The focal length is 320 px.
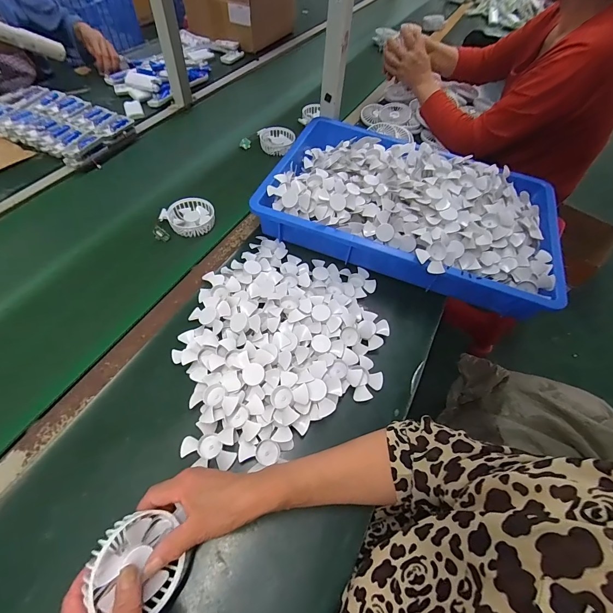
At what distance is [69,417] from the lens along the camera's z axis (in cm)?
43.3

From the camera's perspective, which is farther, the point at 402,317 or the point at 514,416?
the point at 514,416

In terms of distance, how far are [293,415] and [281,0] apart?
136.3cm

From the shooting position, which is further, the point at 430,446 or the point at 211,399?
the point at 211,399

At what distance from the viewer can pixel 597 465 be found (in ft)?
0.719

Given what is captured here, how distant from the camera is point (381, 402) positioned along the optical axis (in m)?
0.483

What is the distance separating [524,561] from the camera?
0.203 m

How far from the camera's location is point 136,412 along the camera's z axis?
44.4 cm

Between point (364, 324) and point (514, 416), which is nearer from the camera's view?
point (364, 324)

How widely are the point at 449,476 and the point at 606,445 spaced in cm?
85.2

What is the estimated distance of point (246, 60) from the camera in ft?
3.607

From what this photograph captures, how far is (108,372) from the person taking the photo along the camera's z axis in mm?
471

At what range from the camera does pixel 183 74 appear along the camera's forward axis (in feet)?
2.808

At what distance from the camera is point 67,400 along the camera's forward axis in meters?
0.447

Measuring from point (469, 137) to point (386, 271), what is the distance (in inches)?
18.98

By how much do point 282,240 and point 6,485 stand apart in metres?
0.535

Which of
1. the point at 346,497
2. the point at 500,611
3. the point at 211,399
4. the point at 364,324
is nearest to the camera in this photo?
the point at 500,611

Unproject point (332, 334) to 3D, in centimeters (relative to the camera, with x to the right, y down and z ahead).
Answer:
(4.2, 4.6, 51.9)

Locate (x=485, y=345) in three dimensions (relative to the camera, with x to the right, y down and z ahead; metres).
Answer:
(0.806, 0.173, 1.437)

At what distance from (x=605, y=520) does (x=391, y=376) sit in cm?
32.5

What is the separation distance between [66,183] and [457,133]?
924mm

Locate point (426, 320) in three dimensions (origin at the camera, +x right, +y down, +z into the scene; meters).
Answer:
(0.216, 0.026, 0.574)

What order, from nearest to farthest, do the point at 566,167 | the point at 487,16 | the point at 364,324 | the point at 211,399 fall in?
the point at 211,399 < the point at 364,324 < the point at 566,167 < the point at 487,16
